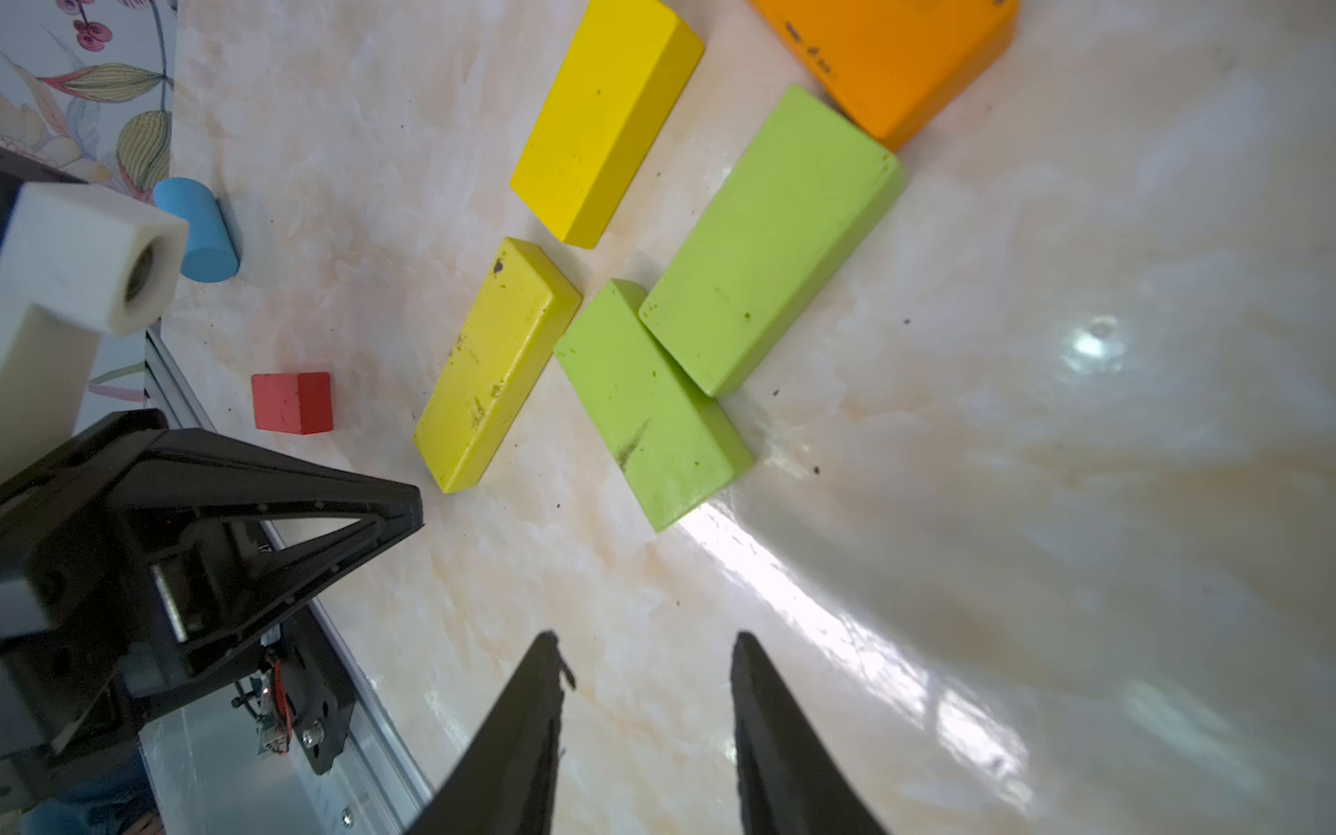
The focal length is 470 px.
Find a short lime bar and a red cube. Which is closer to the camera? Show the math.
Short lime bar: pixel (651, 404), depth ≈ 12.4 cm
Red cube: pixel (293, 402), depth ≈ 24.1 cm
Depths: 12.4 < 24.1
Closer to the camera: short lime bar
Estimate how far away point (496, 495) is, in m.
0.183
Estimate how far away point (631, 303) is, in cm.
12.8
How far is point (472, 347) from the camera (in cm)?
16.2
